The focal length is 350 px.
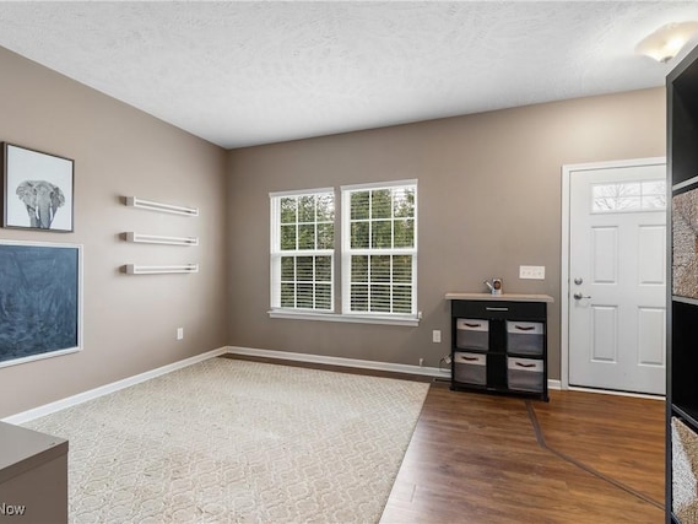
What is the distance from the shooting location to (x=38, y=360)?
271 centimetres

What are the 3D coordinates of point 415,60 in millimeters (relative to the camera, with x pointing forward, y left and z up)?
(2645, -499, 1511)

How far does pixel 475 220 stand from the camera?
3.60m

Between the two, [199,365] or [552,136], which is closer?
[552,136]

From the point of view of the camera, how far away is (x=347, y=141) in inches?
161

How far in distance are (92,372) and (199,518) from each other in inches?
84.0

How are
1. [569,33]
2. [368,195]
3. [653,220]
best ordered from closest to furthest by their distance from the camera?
[569,33], [653,220], [368,195]

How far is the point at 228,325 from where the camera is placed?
4.72 meters

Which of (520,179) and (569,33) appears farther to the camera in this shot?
(520,179)

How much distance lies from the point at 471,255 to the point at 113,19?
3.40 metres

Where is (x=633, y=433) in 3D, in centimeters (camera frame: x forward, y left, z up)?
(244, -197, -119)

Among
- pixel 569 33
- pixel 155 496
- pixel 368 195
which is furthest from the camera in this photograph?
pixel 368 195

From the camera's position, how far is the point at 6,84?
253cm

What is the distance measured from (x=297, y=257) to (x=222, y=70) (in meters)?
2.22

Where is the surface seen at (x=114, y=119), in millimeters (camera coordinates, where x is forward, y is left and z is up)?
(3292, 2185, 1328)

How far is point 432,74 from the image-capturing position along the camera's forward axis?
2.84 metres

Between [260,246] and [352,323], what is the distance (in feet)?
5.14

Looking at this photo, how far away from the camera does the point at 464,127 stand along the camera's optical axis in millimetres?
3619

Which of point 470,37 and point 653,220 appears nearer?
point 470,37

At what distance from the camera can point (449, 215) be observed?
3.69 meters

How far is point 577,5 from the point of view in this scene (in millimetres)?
2085

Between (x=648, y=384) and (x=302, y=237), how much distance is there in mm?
3738

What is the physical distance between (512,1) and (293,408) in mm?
3165
